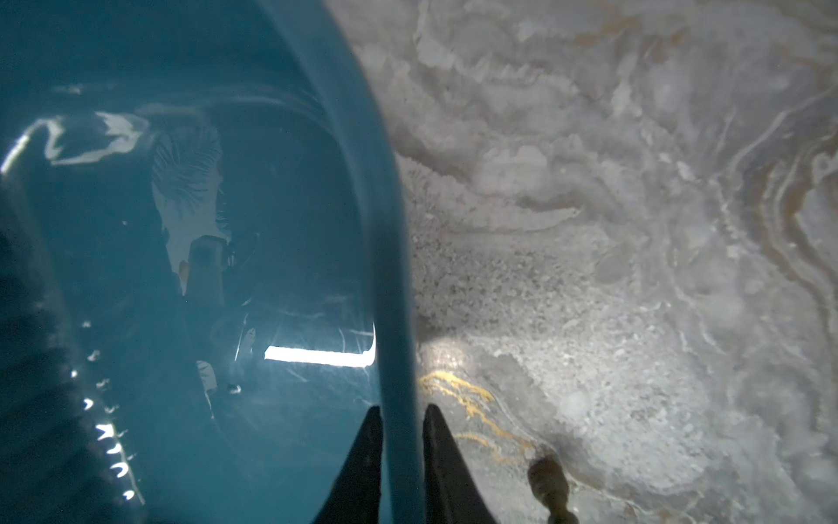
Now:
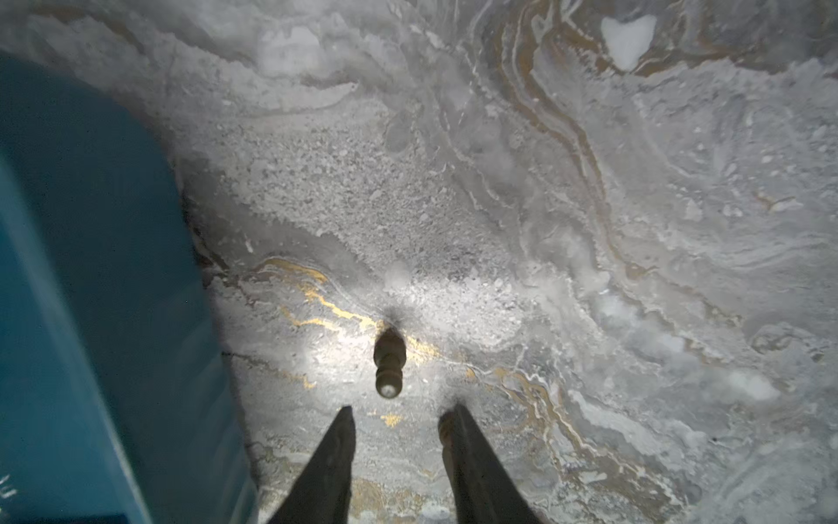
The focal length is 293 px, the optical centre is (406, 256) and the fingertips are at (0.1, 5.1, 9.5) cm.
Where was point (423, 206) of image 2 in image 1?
[622, 341]
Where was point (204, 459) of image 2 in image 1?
out of view
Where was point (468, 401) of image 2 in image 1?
out of view
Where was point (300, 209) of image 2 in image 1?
[482, 328]
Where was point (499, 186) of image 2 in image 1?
[719, 331]
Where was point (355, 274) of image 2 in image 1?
[526, 397]
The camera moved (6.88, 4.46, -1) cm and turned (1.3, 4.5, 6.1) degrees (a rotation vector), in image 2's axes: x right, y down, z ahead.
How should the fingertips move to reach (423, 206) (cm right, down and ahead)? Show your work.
In image 1: (622, 341)
Lens distortion: small
Corrected for the turn = (622, 341) rotated by (-1.3, -4.5, -6.1) degrees = (597, 322)
Shift in x = 597 − 423 = 174 px
Pixels from centre = 597 − 406 = 191 px
Depth = (focal length × move right − pixels from centre × move ahead) / shift = (293 × 6.88 − 191 × (-1)) / 174 = (2015.84 − (-191)) / 174 = 2206.84 / 174 = 12.7 cm
Right of the camera ≈ 0.7 cm
Down from the camera ≈ -2.0 cm
From the fingertips = (right, down, depth) − fingertips = (0.7, -2.0, 12.7) − (0.1, 5.1, 9.5) = (0.6, -7.1, 3.2) cm
If I closed now, would that point be between the fingertips? no
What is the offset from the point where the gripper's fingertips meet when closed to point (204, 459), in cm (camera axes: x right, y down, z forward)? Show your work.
In image 1: out of view, so can't triangulate
Estimated depth ≈ 10.6 cm
Right of the camera ≈ -7.3 cm
Down from the camera ≈ 6.9 cm
From the fingertips = (right, down, depth) − fingertips = (-7.3, 6.9, 10.6) − (0.1, 5.1, 9.5) = (-7.4, 1.8, 1.1) cm
If I closed now, would that point be between the fingertips? no
